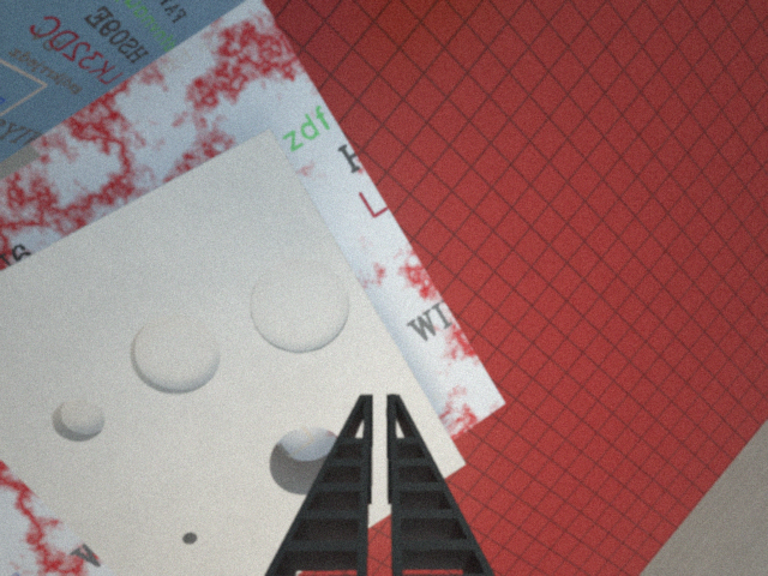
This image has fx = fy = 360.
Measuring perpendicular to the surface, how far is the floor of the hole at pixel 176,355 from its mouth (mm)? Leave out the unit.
5
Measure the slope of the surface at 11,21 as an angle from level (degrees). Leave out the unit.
90
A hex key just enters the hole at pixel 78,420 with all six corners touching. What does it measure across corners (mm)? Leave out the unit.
20
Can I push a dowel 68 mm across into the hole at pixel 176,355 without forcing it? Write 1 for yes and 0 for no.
0
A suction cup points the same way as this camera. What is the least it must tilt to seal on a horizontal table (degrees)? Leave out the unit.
15
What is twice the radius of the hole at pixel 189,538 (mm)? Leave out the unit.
7
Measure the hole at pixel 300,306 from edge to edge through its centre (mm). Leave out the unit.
46
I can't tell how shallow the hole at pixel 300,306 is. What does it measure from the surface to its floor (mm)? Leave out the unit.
3
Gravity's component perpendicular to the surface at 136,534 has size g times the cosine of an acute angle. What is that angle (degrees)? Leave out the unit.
0
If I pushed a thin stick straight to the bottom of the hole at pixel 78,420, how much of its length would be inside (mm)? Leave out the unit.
6
